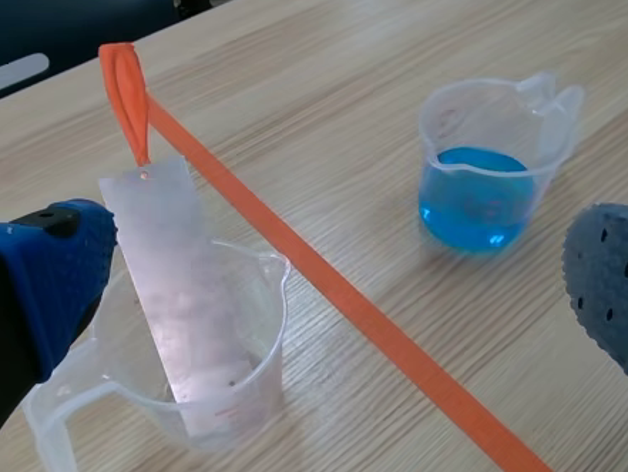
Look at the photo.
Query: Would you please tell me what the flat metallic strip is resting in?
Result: The flat strip is resting in a clear plastic jug.
Query: The spot at x=54, y=429 or the spot at x=301, y=69: which one is nearer the camera?
Result: the spot at x=54, y=429
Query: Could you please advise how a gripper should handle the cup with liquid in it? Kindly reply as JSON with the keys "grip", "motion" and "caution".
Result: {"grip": "Hold the cup gently but securely by its sides or handle, without squeezing the plastic too hard", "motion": "Lift it straight up and move it slowly while keeping it level", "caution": "The cup is open at the top, so tilting or jerking it could spill the liquid"}
Query: Distance of the spot at x=279, y=220 from the lens?
Result: roughly 0.418 m
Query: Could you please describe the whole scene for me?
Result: Two clear plastic jugs stand on a light wood-grain table, with an orange strip running diagonally between them. One jug contains blue liquid, while the other holds a flat, shiny strip with an orange loop at its top. Parts of the gripper's blue and grey fingers can be seen at the left and right edges.
Query: How far is the spot at x=282, y=173 from me, looking through this camera?
Result: roughly 0.452 m
Query: which one is more distant the plate at x=182, y=295 or the spot at x=84, y=180
Result: the spot at x=84, y=180
